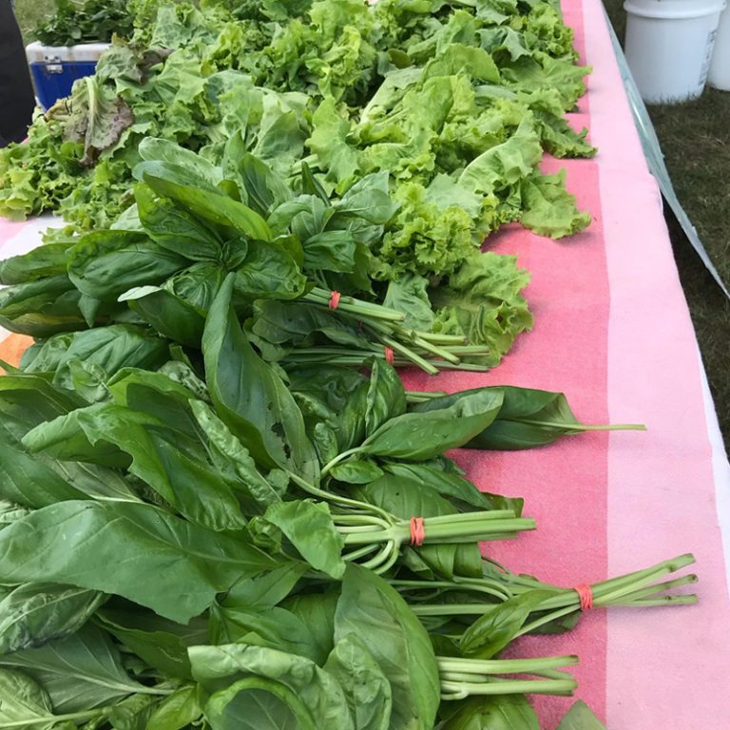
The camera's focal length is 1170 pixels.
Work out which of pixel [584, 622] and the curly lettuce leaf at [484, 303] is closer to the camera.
Pixel [584, 622]
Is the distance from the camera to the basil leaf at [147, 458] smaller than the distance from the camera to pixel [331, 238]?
Yes
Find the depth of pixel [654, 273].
0.903 m
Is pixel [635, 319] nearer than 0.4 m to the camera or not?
No
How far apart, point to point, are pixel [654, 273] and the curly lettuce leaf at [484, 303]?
0.149 m
